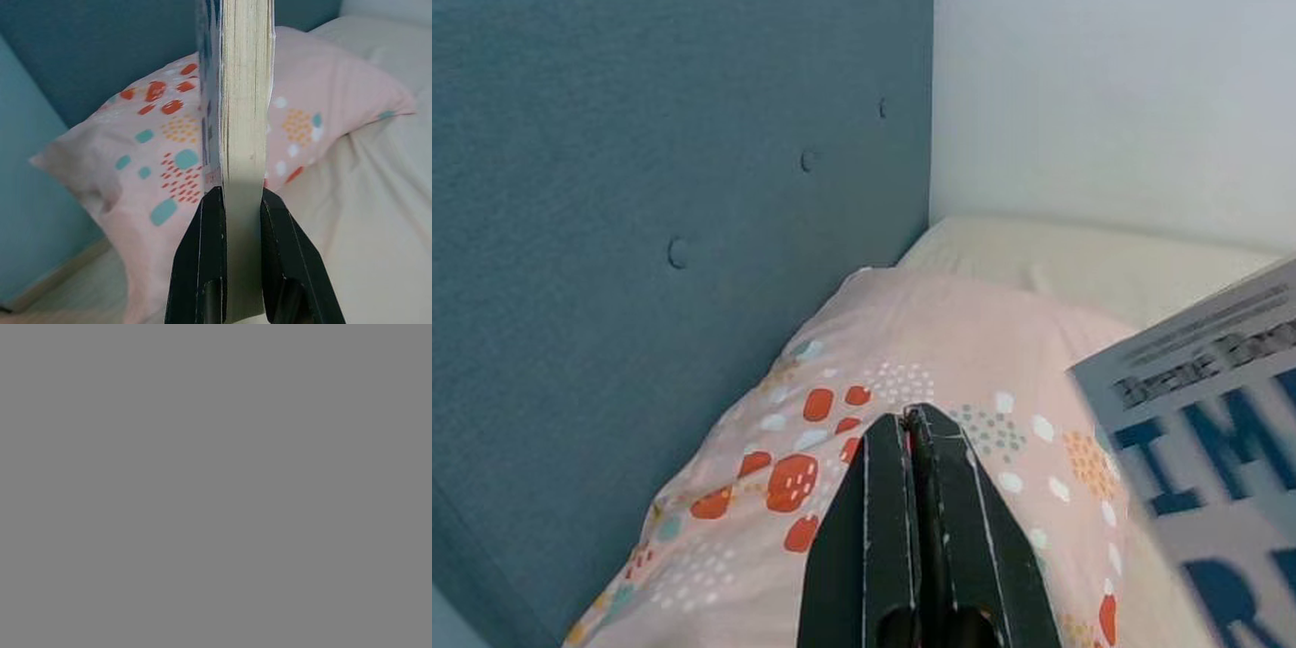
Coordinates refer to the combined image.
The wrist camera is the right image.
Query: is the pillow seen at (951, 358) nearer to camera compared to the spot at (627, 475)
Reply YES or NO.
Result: NO
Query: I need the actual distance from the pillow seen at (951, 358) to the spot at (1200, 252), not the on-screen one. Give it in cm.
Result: 58.4 cm
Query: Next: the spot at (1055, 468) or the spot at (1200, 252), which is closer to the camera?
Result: The spot at (1055, 468)
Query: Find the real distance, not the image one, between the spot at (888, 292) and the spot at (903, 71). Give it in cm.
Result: 33.5 cm
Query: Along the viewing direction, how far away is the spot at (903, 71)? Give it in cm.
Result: 80.4 cm
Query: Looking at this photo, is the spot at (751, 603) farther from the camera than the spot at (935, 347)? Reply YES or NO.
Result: NO
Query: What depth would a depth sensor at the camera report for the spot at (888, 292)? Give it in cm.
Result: 66.1 cm
